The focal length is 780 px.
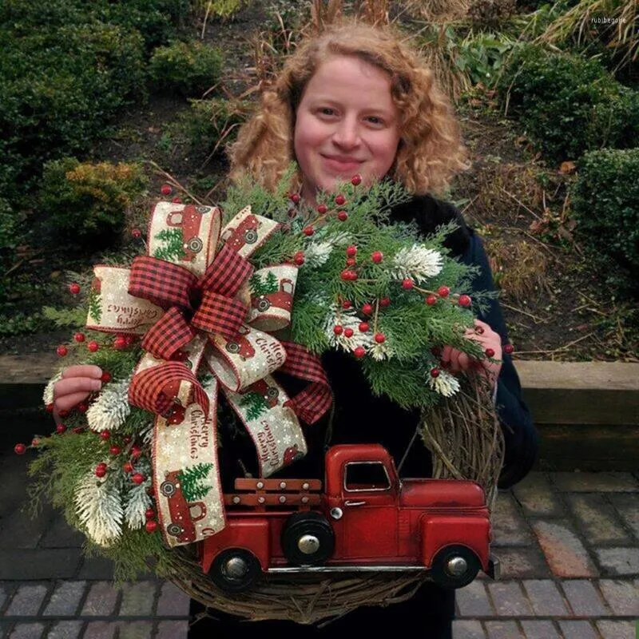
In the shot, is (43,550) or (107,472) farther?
(43,550)

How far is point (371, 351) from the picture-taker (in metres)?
1.44

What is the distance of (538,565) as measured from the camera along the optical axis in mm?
3561

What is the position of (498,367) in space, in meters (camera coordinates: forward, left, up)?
(1.67, -0.39, -0.10)

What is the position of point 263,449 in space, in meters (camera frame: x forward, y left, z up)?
(1.43, 0.10, -0.24)

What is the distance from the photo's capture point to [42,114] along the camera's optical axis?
530 cm

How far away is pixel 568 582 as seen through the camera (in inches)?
136

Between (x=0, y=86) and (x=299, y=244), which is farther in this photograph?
(x=0, y=86)

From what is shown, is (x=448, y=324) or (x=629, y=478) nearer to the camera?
(x=448, y=324)

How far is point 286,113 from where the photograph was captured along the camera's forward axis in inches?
84.2

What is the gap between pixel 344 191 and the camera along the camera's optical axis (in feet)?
5.20

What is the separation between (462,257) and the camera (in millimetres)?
2072

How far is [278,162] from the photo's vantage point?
2074 mm

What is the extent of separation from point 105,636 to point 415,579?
6.91 feet

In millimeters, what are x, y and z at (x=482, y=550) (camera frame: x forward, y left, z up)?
(1468, -306, -435)

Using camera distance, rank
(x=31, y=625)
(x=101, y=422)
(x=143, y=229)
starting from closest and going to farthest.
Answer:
(x=101, y=422) → (x=31, y=625) → (x=143, y=229)

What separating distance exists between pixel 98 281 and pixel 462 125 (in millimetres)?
5188

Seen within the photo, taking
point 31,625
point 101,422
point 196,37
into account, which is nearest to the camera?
point 101,422

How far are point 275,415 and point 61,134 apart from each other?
454cm

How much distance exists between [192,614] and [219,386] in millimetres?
844

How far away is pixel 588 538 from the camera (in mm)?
3750

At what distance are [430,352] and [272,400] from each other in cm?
32

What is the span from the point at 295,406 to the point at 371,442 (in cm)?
26
